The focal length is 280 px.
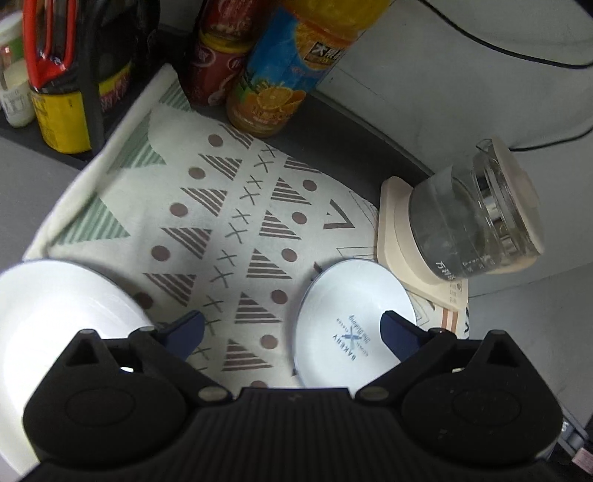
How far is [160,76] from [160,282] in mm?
189

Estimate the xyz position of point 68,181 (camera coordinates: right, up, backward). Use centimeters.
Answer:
(-22.0, 6.3, -19.5)

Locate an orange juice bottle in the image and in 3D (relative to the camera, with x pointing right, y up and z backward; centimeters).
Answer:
(293,67), at (0.0, 16.2, -21.1)

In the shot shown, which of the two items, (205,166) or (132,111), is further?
(205,166)

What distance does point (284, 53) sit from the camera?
200 millimetres

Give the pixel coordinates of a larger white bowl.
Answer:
(56, 319)

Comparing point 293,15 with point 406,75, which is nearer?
point 293,15

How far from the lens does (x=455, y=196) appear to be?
0.867 feet

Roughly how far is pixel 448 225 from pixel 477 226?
3.6 centimetres

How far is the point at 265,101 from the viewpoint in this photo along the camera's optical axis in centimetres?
25.2

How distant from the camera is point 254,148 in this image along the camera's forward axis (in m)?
0.297

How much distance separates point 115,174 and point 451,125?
1.378 ft

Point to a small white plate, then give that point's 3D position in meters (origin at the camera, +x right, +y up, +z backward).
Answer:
(344,326), at (0.056, -0.088, -0.291)

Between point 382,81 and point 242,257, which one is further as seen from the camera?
point 382,81

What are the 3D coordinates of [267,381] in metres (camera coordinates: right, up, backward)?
(-0.025, -0.126, -0.234)

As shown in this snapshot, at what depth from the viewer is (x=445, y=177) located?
286mm

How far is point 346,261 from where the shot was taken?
27.7cm

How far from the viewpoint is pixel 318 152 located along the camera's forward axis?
1.112 ft

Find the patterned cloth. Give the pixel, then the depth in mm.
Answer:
[222, 222], 259 mm

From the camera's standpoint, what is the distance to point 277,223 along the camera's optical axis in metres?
0.290

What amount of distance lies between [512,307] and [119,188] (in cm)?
113.6
